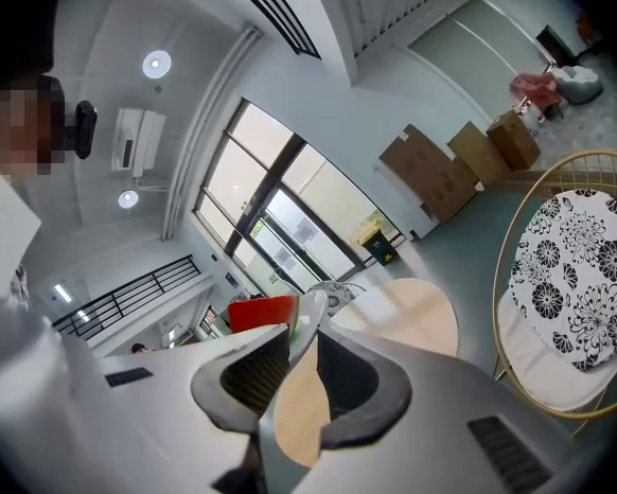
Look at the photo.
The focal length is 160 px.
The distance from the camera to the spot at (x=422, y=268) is 147.3 cm.
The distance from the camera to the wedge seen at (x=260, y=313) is 14.7 cm.
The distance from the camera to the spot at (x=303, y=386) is 37.6 cm.
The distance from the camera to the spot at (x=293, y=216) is 316.4 cm.
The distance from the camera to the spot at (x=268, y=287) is 404.1 cm.
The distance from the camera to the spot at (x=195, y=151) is 295.1 cm.
